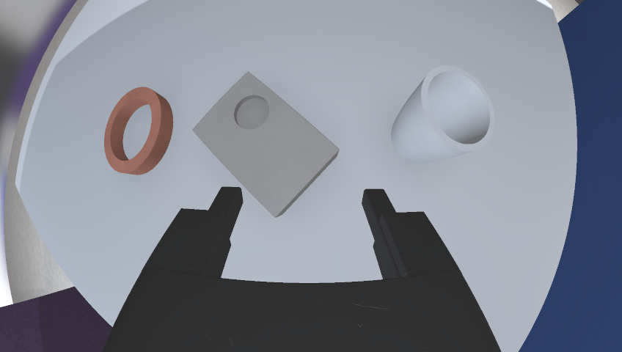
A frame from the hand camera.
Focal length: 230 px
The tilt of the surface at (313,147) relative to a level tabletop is 0 deg.
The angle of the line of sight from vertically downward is 6 deg.
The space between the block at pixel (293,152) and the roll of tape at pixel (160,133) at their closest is 50 millimetres.
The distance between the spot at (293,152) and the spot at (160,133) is 148 millimetres.
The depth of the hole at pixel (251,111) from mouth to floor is 7 millimetres.
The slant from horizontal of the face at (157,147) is 89 deg.
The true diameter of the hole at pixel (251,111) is 32 millimetres.
